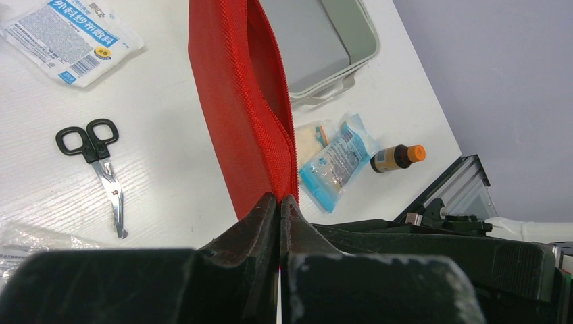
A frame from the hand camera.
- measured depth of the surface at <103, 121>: 356 millimeters
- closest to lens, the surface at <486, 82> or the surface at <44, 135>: The surface at <44, 135>
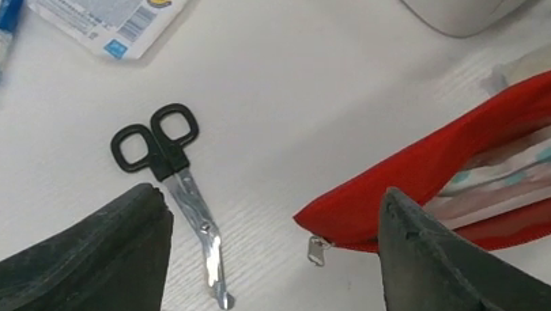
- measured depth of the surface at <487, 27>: 456 millimeters
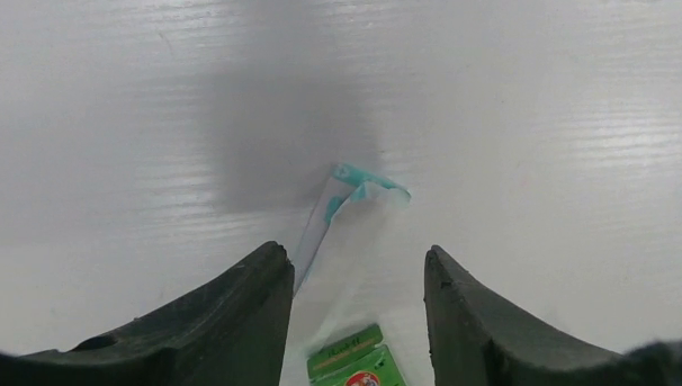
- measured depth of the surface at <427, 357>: 221 millimeters
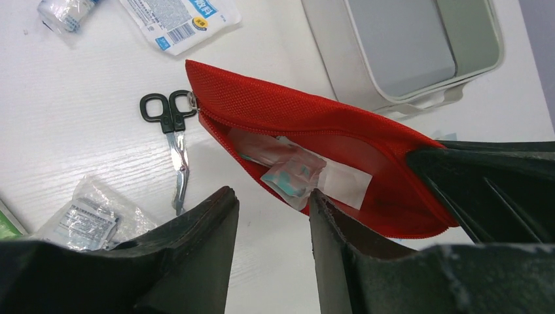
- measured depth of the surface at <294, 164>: 172 millimeters
